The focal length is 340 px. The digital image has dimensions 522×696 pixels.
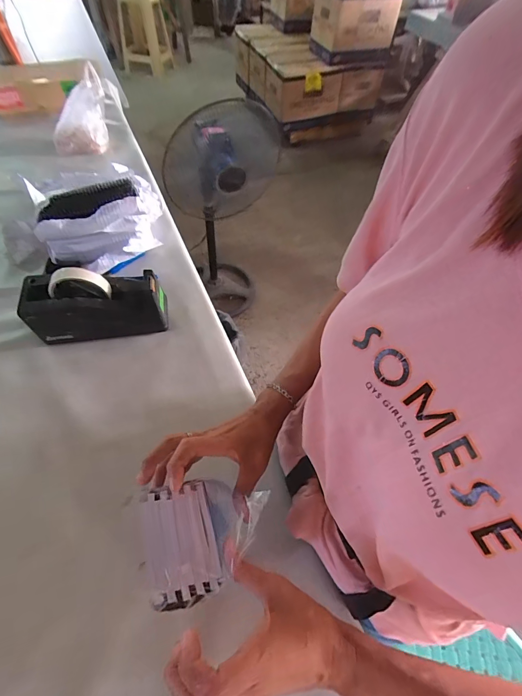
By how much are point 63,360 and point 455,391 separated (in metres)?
0.55

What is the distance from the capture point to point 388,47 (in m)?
1.83

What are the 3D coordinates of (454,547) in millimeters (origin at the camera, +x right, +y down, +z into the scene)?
(110, 114, 195)

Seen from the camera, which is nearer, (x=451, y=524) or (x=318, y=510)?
(x=451, y=524)

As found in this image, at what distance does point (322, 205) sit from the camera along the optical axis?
75.16 inches

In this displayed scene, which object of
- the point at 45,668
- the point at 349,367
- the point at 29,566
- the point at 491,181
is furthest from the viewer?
the point at 29,566

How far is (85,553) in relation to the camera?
40.2 cm

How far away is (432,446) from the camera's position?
20.9cm

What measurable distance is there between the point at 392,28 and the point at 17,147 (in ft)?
6.24

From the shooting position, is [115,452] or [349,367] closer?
[349,367]

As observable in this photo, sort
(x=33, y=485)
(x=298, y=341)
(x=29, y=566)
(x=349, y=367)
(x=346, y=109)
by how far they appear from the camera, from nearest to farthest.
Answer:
1. (x=349, y=367)
2. (x=29, y=566)
3. (x=33, y=485)
4. (x=298, y=341)
5. (x=346, y=109)

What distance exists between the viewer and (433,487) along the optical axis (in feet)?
0.67

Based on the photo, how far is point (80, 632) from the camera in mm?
358

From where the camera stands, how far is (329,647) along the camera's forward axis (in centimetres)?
26.5

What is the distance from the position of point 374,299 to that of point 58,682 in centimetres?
46.9

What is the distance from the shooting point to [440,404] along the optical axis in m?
0.21

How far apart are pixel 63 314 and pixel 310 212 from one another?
1644 millimetres

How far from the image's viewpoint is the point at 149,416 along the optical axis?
0.50 metres

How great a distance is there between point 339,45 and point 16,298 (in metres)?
1.99

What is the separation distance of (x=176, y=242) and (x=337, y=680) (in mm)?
716

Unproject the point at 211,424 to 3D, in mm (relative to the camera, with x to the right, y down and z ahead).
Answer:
(-74, 113, 506)

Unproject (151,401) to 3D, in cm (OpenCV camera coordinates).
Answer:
(-16.3, 8.0, 51.3)

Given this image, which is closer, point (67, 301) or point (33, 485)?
point (33, 485)
